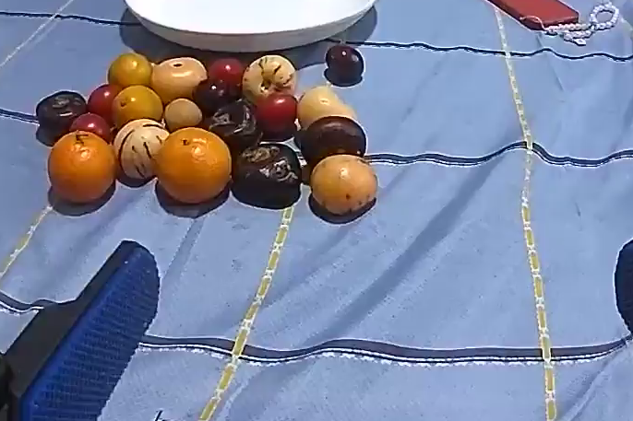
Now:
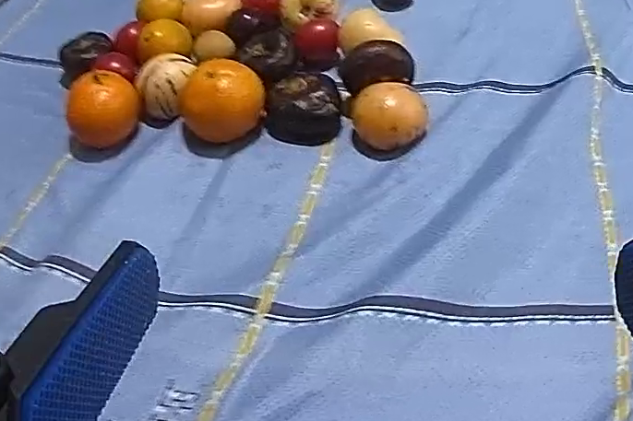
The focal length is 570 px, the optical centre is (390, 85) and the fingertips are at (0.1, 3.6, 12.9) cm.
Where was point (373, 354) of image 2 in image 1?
[337, 388]
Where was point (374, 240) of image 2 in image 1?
[333, 293]
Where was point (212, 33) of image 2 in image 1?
[181, 101]
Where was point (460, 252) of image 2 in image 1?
[408, 304]
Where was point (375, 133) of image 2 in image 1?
[331, 200]
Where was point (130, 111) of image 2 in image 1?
[108, 170]
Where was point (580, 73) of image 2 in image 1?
[513, 147]
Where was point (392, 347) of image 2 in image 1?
[353, 383]
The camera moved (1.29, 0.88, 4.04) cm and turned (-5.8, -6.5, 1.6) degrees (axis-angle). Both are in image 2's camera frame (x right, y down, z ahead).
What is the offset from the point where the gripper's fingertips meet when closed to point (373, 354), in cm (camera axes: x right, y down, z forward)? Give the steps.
Same point in image 1: (337, 388)
Lens distortion: too large to triangulate
Estimated depth ≈ 20.2 cm
Right of the camera ≈ -0.7 cm
Down from the camera ≈ 10.4 cm
Offset = (right, down, depth) − fingertips = (-0.7, 10.4, 20.2) − (0.1, 3.6, 12.9) = (-0.8, 6.8, 7.3) cm
Between the fingers? no
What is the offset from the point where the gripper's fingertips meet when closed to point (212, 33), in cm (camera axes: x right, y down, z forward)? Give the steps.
Same point in image 1: (181, 101)
Lens distortion: too large to triangulate
Estimated depth ≈ 35.6 cm
Right of the camera ≈ -11.5 cm
Down from the camera ≈ -3.3 cm
Offset = (right, down, depth) − fingertips = (-11.5, -3.3, 35.6) − (0.1, 3.6, 12.9) = (-11.6, -6.9, 22.7) cm
Between the fingers? no
